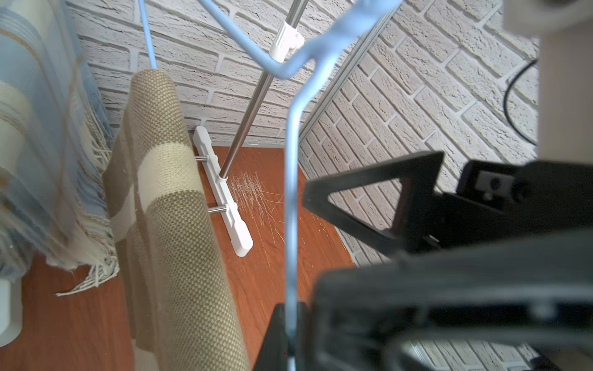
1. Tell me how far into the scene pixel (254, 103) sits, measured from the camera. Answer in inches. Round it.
16 in.
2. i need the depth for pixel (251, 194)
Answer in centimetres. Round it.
64 cm.
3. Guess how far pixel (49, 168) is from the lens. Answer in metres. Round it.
0.22 m.
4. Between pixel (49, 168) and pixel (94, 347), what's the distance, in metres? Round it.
0.27 m.
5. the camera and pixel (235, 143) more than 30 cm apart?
Yes.
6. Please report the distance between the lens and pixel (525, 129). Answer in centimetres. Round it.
44 cm.
